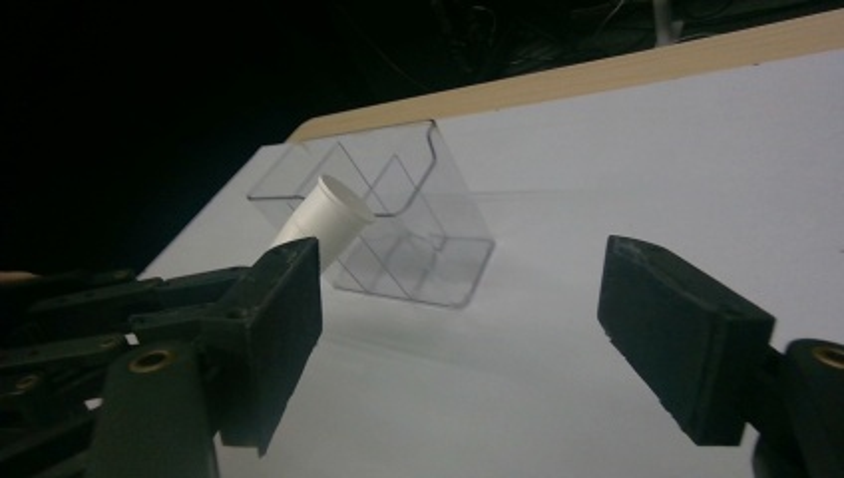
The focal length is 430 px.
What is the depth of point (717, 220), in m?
0.23
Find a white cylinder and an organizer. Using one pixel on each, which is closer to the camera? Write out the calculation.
White cylinder: pixel (333, 214), depth ≈ 16.3 cm
Organizer: pixel (415, 259), depth ≈ 24.6 cm
Comparison: 16.3 < 24.6
Closer to the camera: white cylinder
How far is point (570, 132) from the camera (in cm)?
34.5
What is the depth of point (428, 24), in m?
1.50
